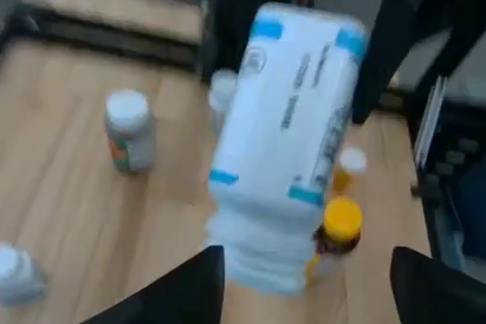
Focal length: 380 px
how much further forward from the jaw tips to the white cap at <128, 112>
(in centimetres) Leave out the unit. 38.9
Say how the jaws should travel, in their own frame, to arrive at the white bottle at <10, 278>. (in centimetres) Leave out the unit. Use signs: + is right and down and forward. [-28.7, 15.2, 24.0]
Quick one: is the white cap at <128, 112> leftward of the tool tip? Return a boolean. true
